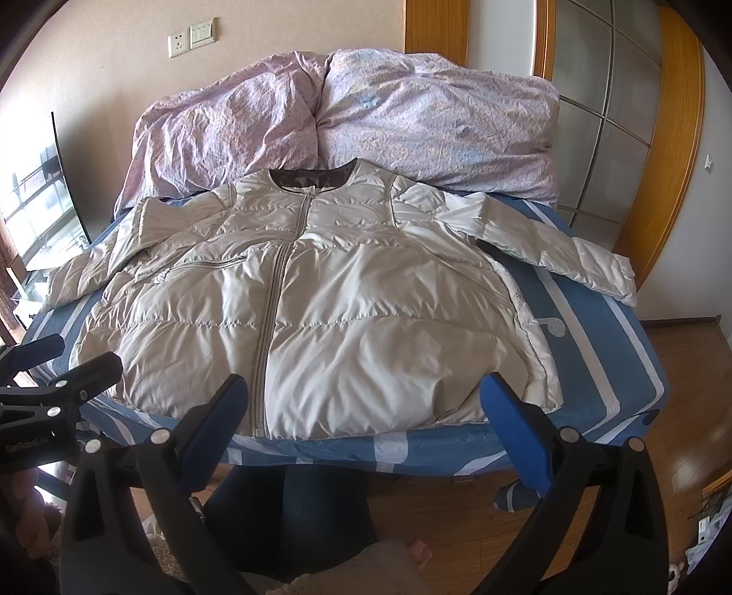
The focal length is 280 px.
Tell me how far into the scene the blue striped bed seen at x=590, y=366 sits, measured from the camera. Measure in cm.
25.5 cm

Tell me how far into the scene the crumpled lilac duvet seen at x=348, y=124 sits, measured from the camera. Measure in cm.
54.6 cm

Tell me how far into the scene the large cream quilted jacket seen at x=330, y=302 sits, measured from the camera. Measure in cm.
25.9 cm

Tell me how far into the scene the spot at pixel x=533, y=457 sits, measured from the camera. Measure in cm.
6.2 cm

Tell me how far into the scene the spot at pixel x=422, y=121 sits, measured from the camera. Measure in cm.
49.3 cm

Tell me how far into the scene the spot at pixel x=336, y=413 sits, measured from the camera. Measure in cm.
18.9 cm

